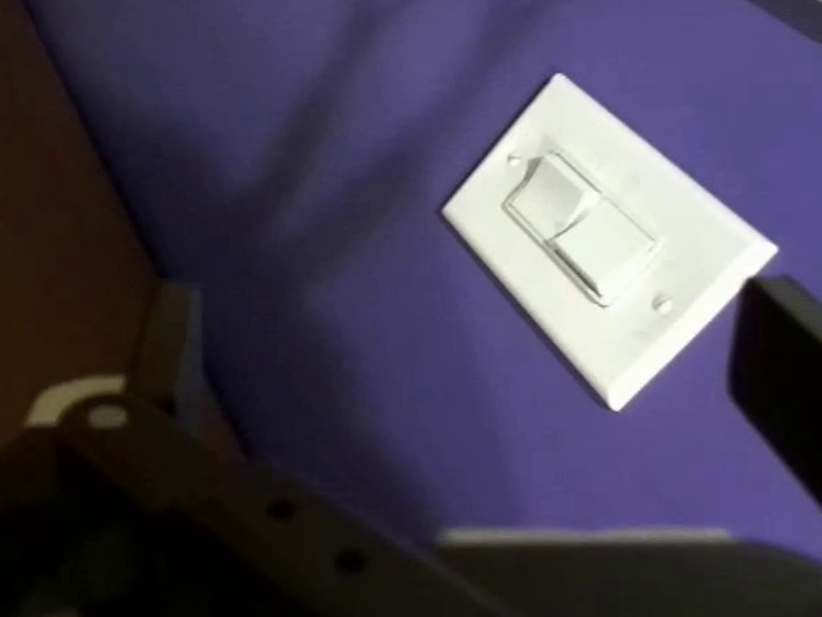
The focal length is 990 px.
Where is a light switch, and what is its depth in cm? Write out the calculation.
Pixel: (581, 227)
Endpoints: (548, 253), (605, 195)
Size in the image = √((605 − 548)² + (253 − 195)²) = 81 px
True size ≈ 3.1 cm
Depth = focal length × true size / size in the image = 990 × 3.1 / 81 = 37.9 cm
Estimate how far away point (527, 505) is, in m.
0.37
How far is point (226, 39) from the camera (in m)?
0.62
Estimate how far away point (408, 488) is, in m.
0.42
